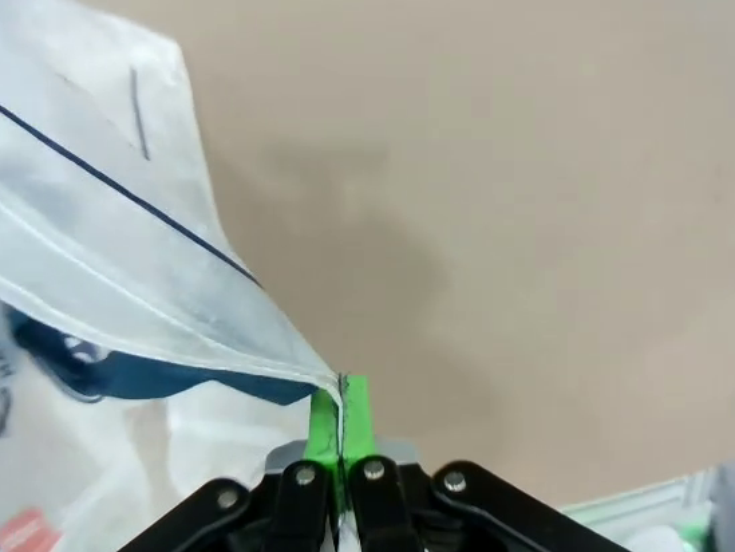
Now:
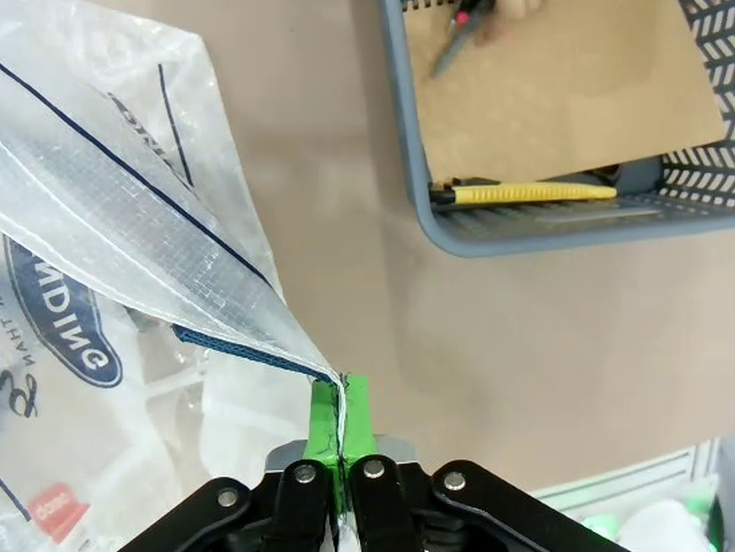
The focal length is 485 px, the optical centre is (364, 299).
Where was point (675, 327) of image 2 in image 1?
[671, 357]
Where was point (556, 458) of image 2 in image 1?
[549, 481]
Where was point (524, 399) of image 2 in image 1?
[519, 423]
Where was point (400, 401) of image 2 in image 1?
[400, 420]
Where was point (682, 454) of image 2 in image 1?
[676, 482]
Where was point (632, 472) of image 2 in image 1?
[628, 496]
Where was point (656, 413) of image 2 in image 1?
[650, 440]
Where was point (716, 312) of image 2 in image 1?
[713, 344]
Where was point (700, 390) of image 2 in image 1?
[695, 419]
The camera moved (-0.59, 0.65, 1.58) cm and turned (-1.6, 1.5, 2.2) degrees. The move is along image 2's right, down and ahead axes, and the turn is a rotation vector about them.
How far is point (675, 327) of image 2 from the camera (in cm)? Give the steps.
Same point in image 1: (671, 357)
Lens distortion: too large to triangulate
Depth: about 36.0 cm
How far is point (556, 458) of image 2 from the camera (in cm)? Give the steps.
Same point in image 1: (549, 481)
Lens distortion: too large to triangulate
Depth: about 38.3 cm
